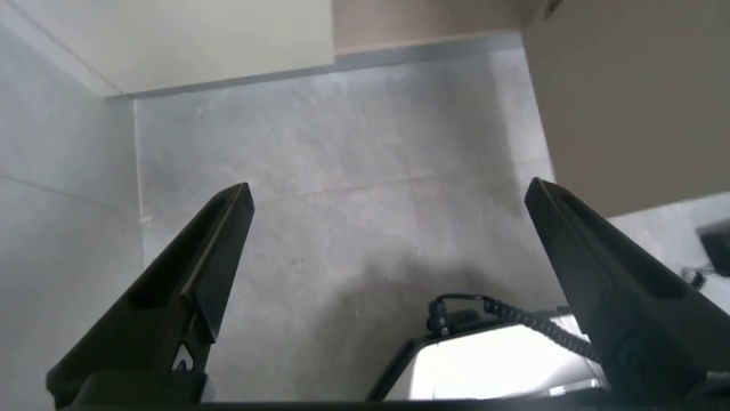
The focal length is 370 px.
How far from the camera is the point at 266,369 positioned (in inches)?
27.72

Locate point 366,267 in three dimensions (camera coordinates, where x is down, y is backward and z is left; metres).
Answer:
(0.113, -0.744, -0.007)

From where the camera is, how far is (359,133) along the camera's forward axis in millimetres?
789

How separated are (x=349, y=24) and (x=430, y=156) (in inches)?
12.18

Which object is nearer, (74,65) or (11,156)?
(11,156)

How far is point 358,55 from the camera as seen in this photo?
0.672 m

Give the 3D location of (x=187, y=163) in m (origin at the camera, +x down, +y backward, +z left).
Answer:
(-0.097, -0.751, 0.359)

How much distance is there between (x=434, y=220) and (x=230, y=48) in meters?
0.491

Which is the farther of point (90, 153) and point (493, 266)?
point (493, 266)

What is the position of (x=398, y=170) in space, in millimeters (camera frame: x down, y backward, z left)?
(-86, -782, -75)

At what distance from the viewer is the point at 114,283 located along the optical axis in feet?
2.058

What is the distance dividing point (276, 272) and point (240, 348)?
6.31 inches

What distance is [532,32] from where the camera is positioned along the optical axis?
2.144 ft

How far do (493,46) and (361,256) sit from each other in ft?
1.607

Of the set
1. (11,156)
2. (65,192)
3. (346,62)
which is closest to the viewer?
(11,156)

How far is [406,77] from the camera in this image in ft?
2.662

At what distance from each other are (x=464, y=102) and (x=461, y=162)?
0.140m

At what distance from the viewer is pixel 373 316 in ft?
2.385

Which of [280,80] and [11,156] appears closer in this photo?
[11,156]

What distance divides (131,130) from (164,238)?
22.6 cm

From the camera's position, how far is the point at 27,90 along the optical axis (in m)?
0.501

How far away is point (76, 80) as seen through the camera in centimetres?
59.5

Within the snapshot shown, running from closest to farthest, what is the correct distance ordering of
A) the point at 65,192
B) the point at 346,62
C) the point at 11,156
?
the point at 11,156 < the point at 65,192 < the point at 346,62
